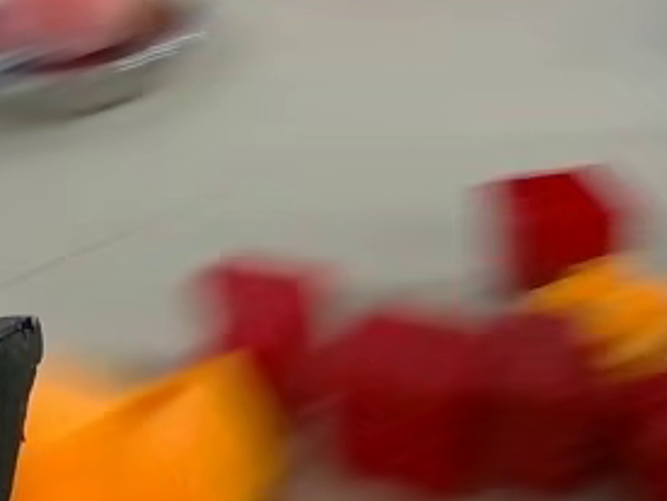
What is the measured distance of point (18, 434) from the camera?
9.4cm

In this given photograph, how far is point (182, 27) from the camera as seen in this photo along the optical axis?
46.4cm

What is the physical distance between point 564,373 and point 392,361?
36 mm

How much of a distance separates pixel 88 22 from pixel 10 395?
0.39 metres

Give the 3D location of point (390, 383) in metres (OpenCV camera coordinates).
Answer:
(0.012, 0.028, 0.201)

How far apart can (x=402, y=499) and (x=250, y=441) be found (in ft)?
0.12

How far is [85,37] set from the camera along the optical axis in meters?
0.45

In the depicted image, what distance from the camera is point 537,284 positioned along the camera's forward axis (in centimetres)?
26.8

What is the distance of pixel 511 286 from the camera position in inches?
10.85

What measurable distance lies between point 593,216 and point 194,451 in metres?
0.13

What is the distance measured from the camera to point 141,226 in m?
0.34

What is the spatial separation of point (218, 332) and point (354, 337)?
0.04 meters

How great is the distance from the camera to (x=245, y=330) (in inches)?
9.02

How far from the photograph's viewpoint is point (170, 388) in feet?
0.63

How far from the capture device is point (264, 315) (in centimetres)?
23.1

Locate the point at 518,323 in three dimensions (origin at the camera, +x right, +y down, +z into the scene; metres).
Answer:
(0.041, 0.016, 0.216)

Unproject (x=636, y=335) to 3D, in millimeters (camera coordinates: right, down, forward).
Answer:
(66, 19, 211)
